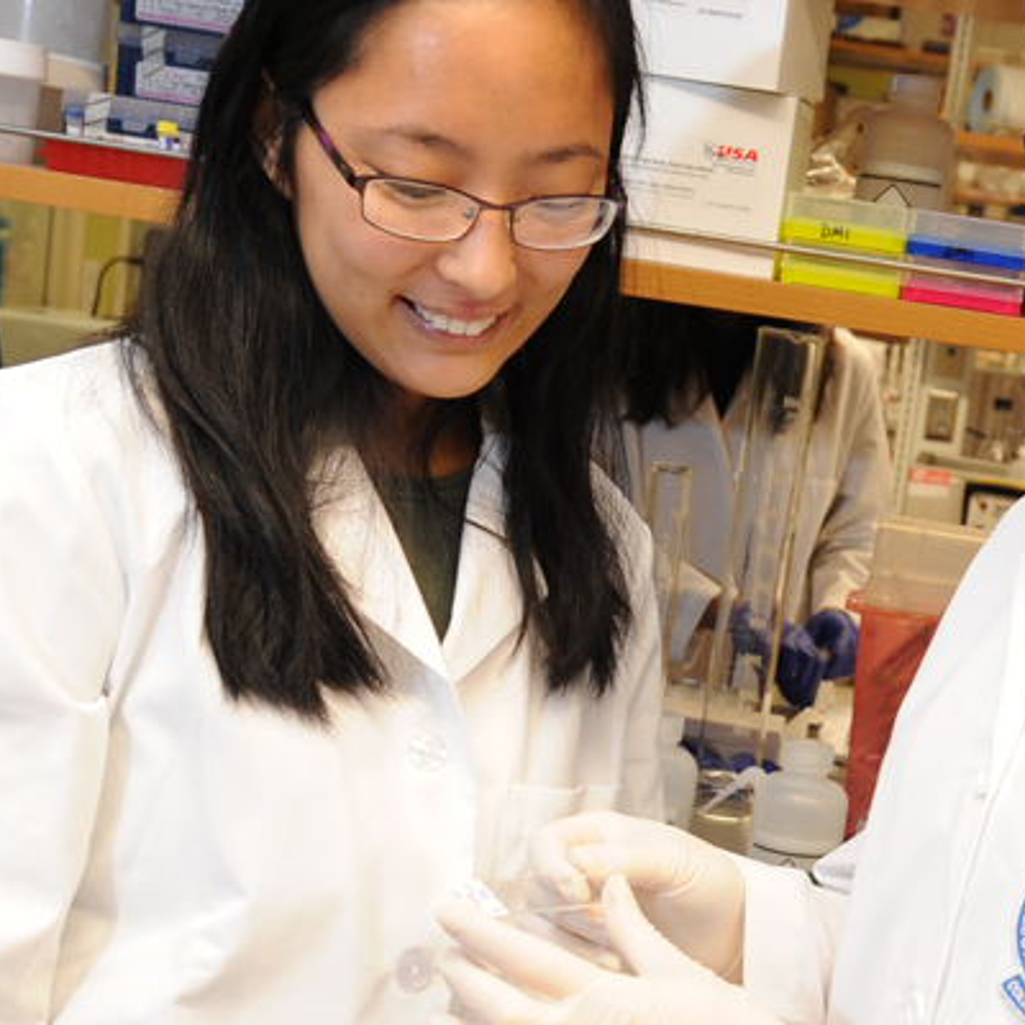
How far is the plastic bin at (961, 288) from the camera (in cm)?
158.3
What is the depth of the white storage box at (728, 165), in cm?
158.5
